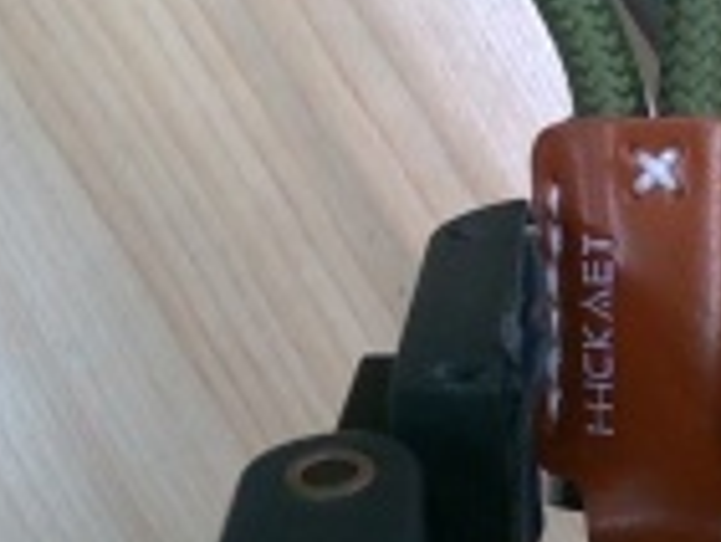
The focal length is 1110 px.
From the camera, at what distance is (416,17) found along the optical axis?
0.857ft

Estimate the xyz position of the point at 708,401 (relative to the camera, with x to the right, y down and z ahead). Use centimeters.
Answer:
(2.9, 1.1, 9.0)

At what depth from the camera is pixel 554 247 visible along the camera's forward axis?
3.77 inches

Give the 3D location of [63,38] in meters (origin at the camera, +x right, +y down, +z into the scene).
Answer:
(-0.067, -0.055, 0.275)

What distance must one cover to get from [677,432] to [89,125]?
8.10 inches

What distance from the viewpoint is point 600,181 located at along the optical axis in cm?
9.3

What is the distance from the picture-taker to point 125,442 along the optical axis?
10.35 inches

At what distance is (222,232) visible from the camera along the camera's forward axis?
0.866 ft

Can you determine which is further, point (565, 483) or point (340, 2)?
point (340, 2)

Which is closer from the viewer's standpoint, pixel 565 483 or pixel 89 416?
pixel 565 483

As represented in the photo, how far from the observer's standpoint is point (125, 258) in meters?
0.267

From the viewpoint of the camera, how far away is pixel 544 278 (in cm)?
9.6

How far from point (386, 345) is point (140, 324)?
0.056 metres

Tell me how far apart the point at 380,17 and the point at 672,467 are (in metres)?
0.188

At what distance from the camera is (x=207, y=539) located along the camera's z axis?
258mm

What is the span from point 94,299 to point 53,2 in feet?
0.233

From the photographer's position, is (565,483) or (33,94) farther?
(33,94)

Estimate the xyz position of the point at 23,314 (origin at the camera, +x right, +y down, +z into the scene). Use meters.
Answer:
(-0.074, 0.009, 0.270)

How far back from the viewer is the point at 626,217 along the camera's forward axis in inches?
3.61

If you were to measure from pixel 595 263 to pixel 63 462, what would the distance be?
0.643 ft

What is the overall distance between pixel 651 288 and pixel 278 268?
175 mm
